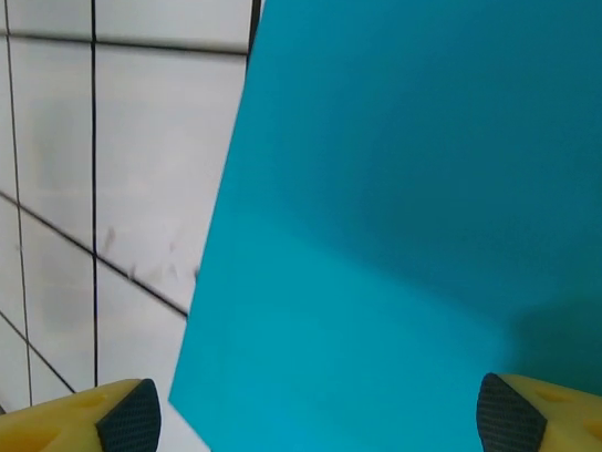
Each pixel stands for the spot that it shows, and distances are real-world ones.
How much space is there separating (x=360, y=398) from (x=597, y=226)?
77mm

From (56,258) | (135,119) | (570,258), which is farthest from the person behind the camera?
(56,258)

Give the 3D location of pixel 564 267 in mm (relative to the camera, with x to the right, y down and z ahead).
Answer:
(54, 8, 88)

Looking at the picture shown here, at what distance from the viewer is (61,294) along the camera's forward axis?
257 mm

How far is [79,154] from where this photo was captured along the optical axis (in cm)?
21.7

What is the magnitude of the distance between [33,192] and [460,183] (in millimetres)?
254

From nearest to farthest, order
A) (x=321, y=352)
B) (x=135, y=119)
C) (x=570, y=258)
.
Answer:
(x=570, y=258), (x=321, y=352), (x=135, y=119)

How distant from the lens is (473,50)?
0.308ft

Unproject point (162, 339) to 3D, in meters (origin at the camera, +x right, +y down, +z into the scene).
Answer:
(-0.061, 0.050, 0.192)

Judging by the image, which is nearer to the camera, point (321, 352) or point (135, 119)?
point (321, 352)

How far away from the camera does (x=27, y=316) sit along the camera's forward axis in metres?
0.302

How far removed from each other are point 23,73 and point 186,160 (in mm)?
153

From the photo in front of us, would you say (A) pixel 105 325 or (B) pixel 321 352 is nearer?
(B) pixel 321 352

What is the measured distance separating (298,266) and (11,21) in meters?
0.232

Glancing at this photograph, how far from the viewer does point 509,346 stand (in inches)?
3.81

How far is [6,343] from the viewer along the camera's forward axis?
1.133ft

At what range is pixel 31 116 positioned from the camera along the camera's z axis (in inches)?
9.73

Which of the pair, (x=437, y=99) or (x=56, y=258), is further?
(x=56, y=258)

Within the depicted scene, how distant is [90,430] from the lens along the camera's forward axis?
0.068 m

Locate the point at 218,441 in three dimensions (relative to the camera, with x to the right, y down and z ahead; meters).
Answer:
(-0.033, 0.087, 0.174)

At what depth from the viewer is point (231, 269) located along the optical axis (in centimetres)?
15.4

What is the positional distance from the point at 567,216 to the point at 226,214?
103 millimetres

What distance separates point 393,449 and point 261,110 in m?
0.106
